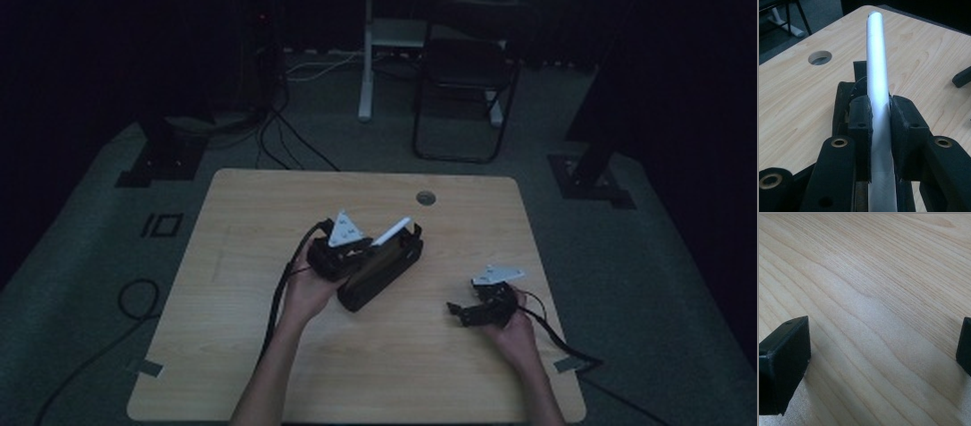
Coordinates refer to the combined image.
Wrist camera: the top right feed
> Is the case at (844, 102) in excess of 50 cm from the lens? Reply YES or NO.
NO
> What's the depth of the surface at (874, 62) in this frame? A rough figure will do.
13 cm
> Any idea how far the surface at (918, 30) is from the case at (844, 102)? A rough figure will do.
31 cm
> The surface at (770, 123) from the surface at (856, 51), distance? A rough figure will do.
22 cm
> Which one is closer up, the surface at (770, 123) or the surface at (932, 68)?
The surface at (770, 123)
